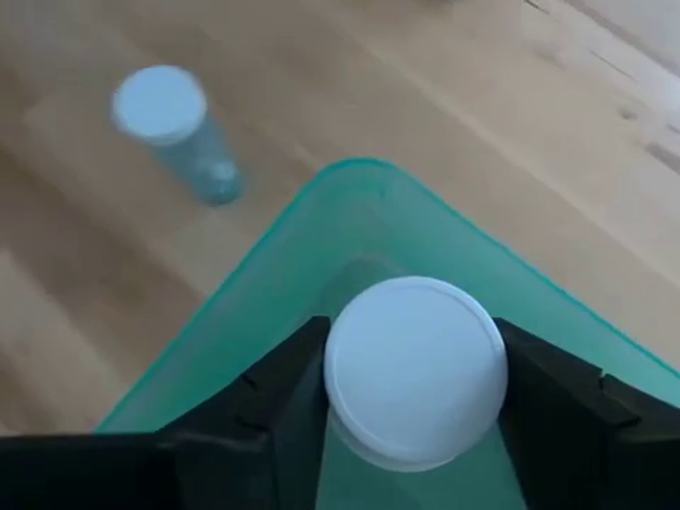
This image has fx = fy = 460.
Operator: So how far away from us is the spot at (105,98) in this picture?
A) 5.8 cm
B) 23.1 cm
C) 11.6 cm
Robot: B) 23.1 cm
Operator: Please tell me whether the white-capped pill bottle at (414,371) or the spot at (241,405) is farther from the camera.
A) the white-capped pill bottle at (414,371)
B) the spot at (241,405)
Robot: A) the white-capped pill bottle at (414,371)
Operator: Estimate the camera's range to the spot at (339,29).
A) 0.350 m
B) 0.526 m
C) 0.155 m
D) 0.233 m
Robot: D) 0.233 m
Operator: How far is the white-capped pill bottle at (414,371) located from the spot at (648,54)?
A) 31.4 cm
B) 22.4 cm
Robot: B) 22.4 cm
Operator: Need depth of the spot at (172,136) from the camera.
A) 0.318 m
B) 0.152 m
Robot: B) 0.152 m
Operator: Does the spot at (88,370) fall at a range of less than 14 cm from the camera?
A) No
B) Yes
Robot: A) No
